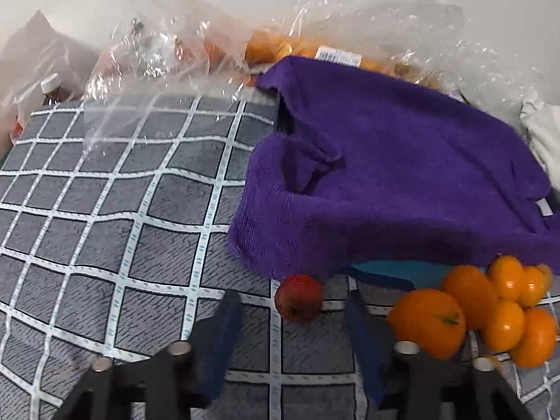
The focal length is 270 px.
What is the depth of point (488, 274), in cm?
15.4
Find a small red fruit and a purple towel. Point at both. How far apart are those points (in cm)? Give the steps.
Small red fruit: at (300, 297), depth ≈ 12.0 cm
Purple towel: at (390, 182), depth ≈ 19.4 cm
Difference in the image plane ≈ 9.7 cm
Depth difference = 19.4 - 12.0 = 7.4 cm
Distance = √(difference in the image plane² + depth difference²) = √(9.7² + 7.4²) = 12.2 cm
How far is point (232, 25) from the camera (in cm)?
24.8
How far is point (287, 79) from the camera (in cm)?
20.5
